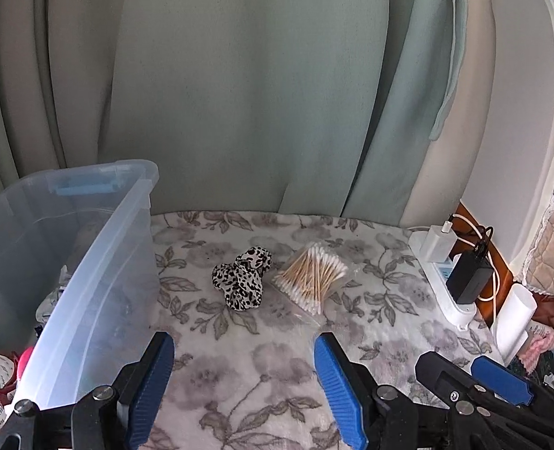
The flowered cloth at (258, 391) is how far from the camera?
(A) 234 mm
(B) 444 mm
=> A
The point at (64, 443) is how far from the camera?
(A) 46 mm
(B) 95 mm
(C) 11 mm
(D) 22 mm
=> A
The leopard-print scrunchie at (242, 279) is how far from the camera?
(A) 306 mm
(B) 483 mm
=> A
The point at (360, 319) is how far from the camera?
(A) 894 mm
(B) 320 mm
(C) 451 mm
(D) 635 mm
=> B
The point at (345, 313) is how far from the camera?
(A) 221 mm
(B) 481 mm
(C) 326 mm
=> C
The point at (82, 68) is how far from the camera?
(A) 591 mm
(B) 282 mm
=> B
